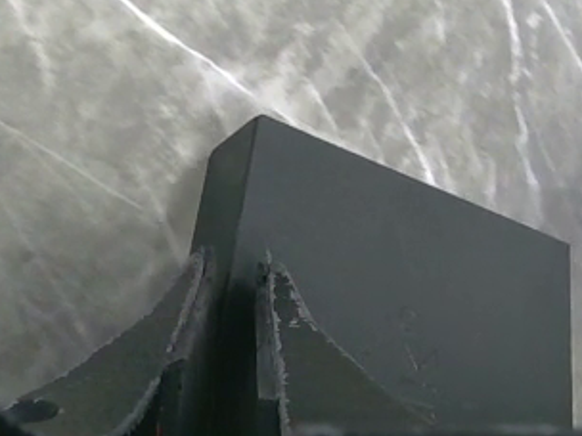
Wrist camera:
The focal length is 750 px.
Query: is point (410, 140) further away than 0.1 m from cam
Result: Yes.
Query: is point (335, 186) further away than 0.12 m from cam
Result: Yes.
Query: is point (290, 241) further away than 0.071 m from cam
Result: Yes.
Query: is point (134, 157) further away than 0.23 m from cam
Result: No.
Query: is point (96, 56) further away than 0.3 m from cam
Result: No.
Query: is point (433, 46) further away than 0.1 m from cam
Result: Yes.
